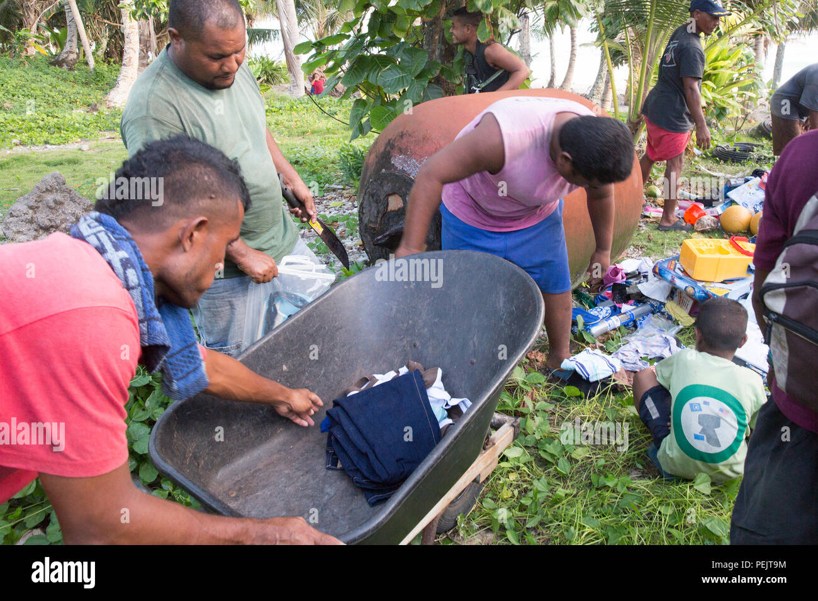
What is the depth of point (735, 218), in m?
4.770
